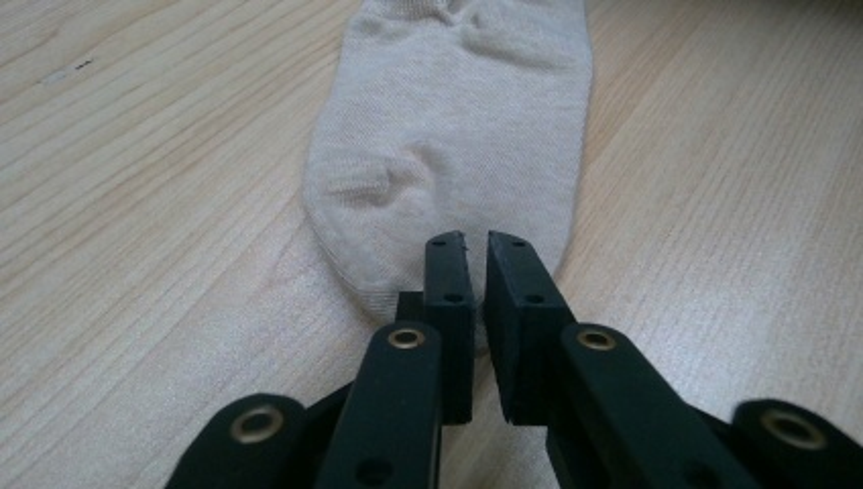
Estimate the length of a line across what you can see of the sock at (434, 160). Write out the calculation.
Actual span ≈ 7.8 cm
Opposite edges: (308, 160), (579, 160)
Span in pixels = 579 - 308 = 271 px
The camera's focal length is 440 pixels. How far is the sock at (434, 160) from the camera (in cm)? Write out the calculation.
Distance from the camera = focal length · actual span / span in pixels = 440 · 7.8 / 271 = 12.7 cm
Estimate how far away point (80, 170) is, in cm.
13.0
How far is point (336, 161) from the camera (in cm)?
11.9
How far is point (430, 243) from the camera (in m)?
0.092
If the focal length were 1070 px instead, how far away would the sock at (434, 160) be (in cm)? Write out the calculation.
Distance from the camera = focal length · actual span / span in pixels = 1070 · 7.8 / 271 = 30.8 cm
